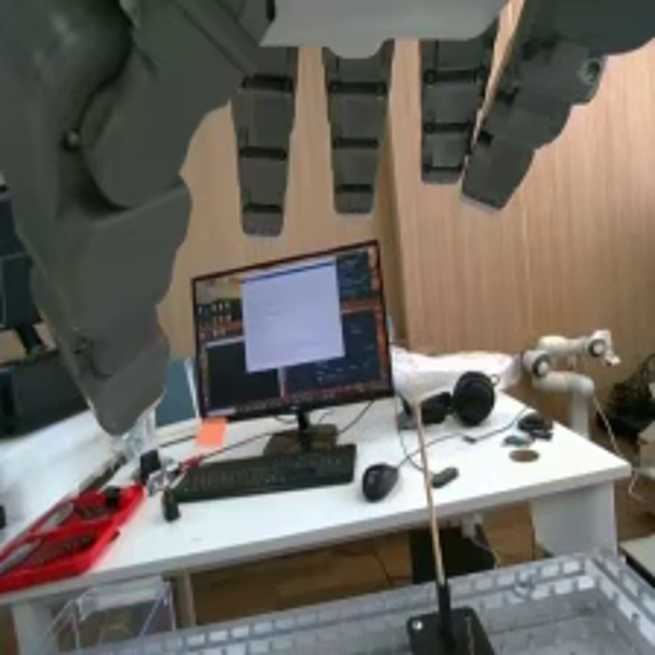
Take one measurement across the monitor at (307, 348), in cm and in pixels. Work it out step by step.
Real size ≈ 51.5 cm
Opposite edges: (201, 360), (387, 340)
Size in pixels = √((387 − 201)² + (360 − 340)²) = 187 px
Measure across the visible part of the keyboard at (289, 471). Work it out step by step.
Real size ≈ 43.1 cm
Opposite edges: (176, 485), (355, 463)
Size in pixels = √((355 − 176)² + (485 − 463)²) = 180 px
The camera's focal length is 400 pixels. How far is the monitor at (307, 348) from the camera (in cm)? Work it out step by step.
Distance from the camera = focal length × real size / size in pixels = 400 × 51.5 / 187 = 110.2 cm
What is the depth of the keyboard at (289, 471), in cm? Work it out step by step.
Distance from the camera = focal length × real size / size in pixels = 400 × 43.1 / 180 = 95.8 cm
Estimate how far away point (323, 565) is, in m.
1.95
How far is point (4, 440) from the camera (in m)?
1.01
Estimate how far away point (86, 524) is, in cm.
81.4
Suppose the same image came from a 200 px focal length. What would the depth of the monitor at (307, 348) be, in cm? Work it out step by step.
Distance from the camera = focal length × real size / size in pixels = 200 × 51.5 / 187 = 55.1 cm
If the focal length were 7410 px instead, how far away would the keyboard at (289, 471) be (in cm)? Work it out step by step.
Distance from the camera = focal length × real size / size in pixels = 7410 × 43.1 / 180 = 1774.3 cm
